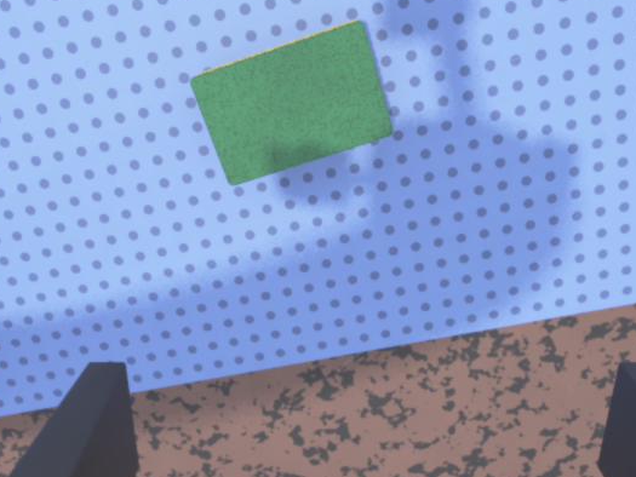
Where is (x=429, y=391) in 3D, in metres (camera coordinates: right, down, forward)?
(0.076, 0.105, 0.439)

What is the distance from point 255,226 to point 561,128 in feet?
0.622

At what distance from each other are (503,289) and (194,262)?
7.75 inches

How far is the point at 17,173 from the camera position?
15.18 inches

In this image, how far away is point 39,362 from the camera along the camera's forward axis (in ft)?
1.411

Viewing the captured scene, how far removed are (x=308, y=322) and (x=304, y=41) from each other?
17.9 centimetres

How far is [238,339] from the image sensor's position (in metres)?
0.424

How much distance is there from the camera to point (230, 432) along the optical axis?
17.74 inches

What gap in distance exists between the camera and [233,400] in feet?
1.448

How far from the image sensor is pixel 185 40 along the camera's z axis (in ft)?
1.182

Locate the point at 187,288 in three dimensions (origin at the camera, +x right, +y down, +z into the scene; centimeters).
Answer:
(-8.4, 3.2, 41.2)

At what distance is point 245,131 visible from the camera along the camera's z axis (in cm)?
34.7

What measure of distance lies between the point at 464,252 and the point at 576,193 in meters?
0.074

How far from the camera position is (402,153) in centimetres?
38.2
